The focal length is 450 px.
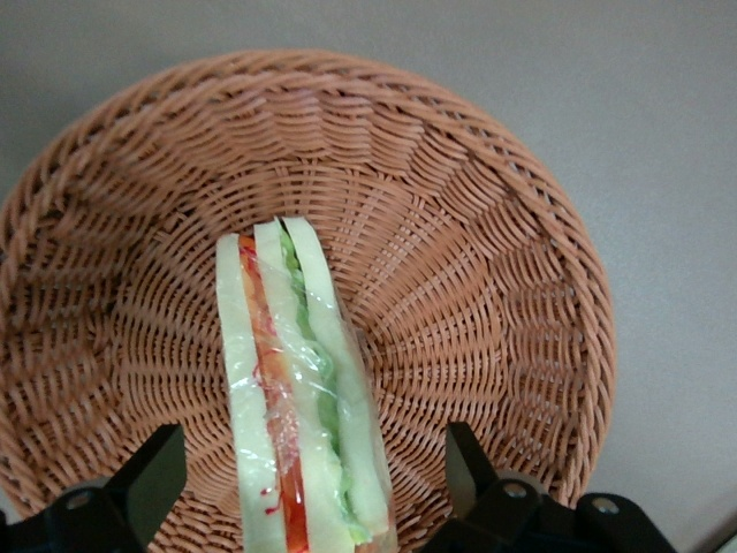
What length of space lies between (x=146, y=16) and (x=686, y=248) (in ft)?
1.00

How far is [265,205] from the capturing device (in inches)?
8.83

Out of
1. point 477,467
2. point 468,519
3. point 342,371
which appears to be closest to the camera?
point 468,519

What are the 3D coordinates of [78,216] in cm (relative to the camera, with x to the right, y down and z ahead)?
(-12.9, -2.9, 19.5)

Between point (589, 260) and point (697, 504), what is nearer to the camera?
point (589, 260)

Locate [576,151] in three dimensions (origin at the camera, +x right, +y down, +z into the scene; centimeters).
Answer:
(10.7, -6.9, 23.3)

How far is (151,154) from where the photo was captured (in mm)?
194

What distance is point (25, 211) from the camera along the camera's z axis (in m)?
0.18

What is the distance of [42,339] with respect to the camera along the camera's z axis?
21.2 centimetres

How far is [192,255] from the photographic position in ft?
0.75

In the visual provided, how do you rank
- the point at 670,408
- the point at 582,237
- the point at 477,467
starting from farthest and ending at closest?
the point at 670,408 > the point at 582,237 > the point at 477,467

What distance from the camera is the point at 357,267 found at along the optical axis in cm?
23.3

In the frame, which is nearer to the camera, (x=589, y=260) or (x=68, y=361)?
(x=589, y=260)

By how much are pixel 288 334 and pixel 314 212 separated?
0.253ft

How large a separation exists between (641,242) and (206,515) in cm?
29.1

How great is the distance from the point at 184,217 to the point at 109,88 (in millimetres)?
74

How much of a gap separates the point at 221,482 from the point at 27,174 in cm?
18.5

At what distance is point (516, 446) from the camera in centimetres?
24.1

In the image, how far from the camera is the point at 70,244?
0.20 metres

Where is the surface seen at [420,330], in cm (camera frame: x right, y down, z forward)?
(2.7, 2.6, 24.1)

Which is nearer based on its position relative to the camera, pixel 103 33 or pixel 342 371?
pixel 342 371

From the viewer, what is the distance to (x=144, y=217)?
0.22 metres
